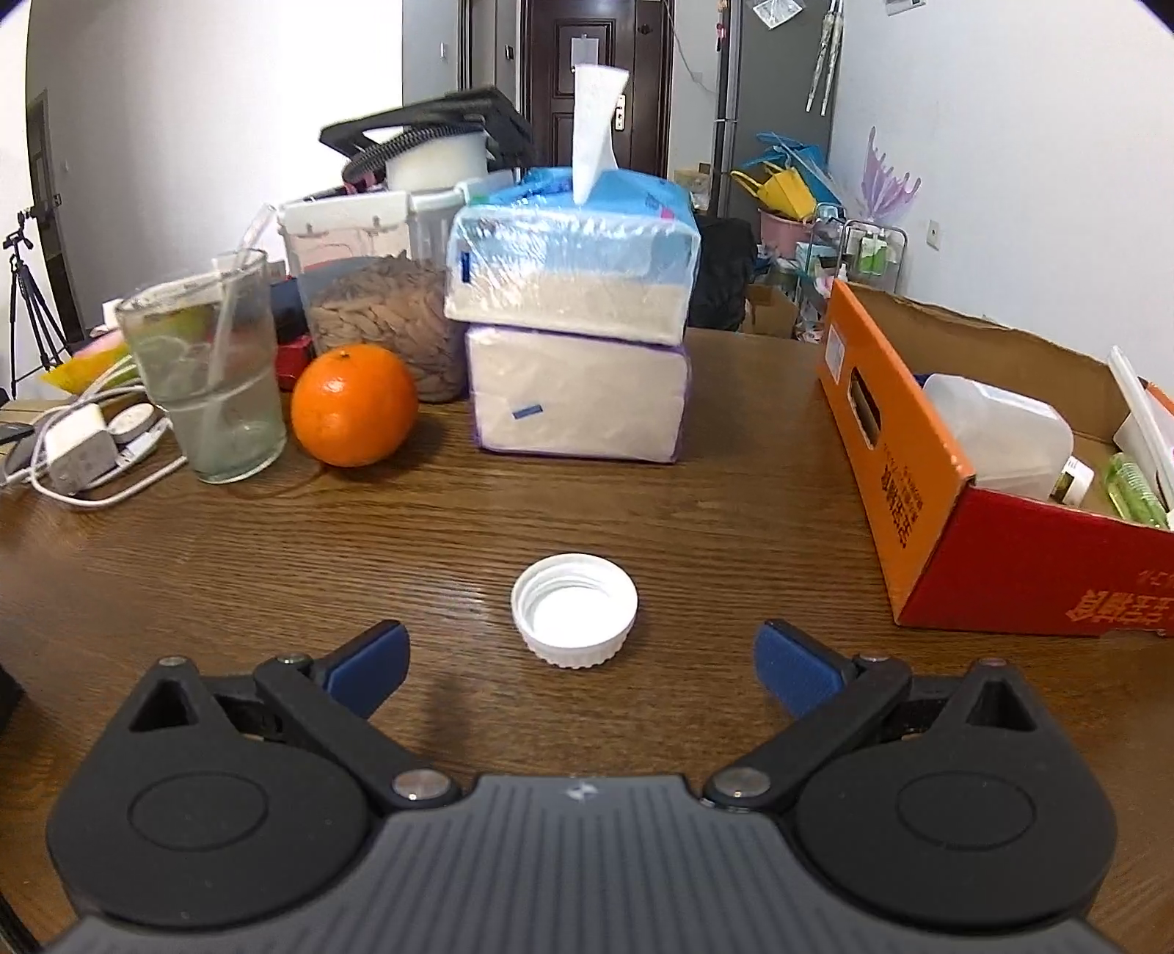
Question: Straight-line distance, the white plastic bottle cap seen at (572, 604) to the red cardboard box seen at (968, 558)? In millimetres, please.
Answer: About 139 millimetres, straight-line.

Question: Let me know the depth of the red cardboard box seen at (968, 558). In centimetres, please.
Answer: 15.4 centimetres.

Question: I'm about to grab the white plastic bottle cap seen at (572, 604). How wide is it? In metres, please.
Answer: Maybe 0.040 metres.

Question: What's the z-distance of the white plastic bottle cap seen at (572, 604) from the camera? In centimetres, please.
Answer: Roughly 17.8 centimetres from the viewpoint.

